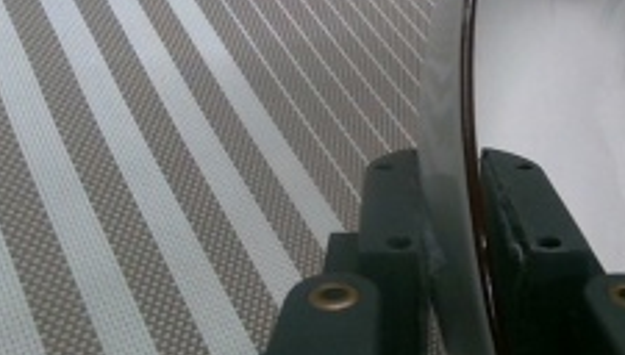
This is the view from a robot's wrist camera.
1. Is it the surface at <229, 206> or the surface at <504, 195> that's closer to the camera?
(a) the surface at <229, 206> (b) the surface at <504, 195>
(b) the surface at <504, 195>
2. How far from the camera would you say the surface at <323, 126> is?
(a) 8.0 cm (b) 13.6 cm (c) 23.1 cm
(c) 23.1 cm
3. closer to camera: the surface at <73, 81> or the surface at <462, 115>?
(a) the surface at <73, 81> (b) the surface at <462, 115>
(b) the surface at <462, 115>
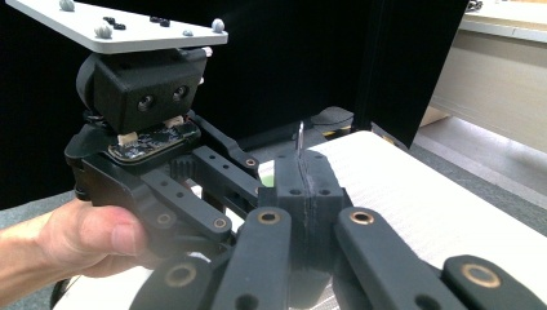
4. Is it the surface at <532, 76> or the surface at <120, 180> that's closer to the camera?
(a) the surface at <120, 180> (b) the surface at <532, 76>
(a) the surface at <120, 180>
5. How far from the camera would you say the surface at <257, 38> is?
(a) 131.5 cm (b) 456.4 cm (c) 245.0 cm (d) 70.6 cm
(a) 131.5 cm
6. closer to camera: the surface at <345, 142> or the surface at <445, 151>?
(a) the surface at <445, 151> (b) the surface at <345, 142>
(b) the surface at <345, 142>
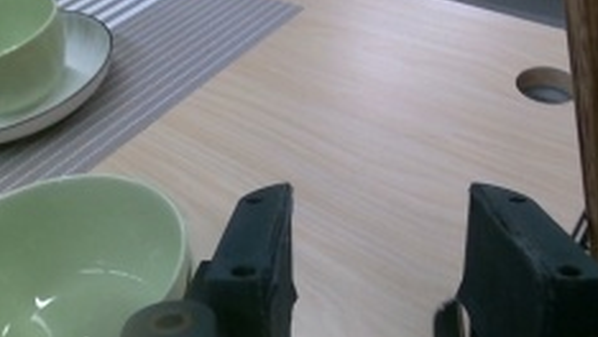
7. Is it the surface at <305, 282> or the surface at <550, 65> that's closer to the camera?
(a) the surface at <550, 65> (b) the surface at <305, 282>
(b) the surface at <305, 282>
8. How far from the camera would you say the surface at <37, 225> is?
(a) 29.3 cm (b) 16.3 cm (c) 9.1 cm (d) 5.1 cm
(a) 29.3 cm
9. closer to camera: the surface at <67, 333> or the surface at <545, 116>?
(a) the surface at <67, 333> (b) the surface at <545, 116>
(a) the surface at <67, 333>
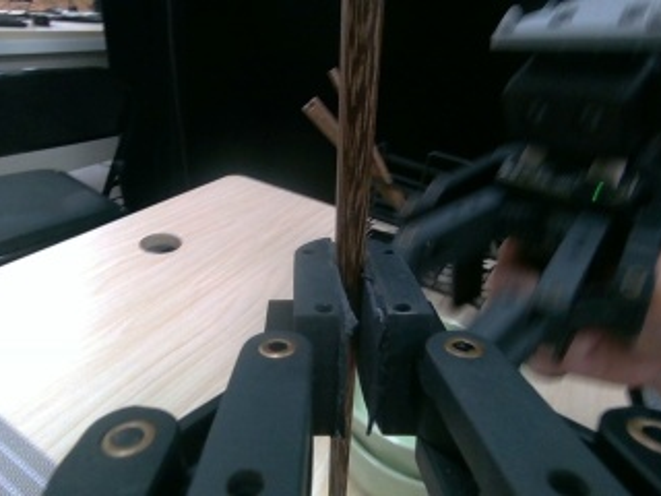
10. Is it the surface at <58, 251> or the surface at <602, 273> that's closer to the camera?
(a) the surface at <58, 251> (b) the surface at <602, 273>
(b) the surface at <602, 273>
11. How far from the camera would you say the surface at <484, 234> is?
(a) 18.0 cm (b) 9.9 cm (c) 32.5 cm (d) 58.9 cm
(a) 18.0 cm
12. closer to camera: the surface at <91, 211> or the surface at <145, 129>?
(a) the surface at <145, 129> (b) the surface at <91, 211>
(b) the surface at <91, 211>
